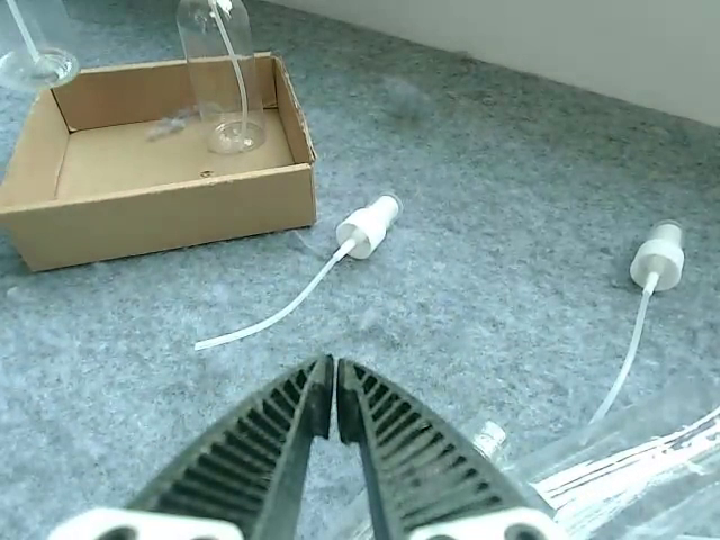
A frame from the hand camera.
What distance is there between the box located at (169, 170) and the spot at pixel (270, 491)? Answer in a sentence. They're about 0.290 meters apart.
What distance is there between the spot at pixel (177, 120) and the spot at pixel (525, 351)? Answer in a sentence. They're about 0.288 meters apart.
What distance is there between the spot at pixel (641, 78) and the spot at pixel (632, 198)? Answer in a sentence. They're about 0.136 meters apart.
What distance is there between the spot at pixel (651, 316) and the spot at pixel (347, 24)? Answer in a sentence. They're about 0.408 meters apart.
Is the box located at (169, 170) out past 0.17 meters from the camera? yes
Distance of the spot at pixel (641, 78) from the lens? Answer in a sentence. I'd estimate 0.394 meters.
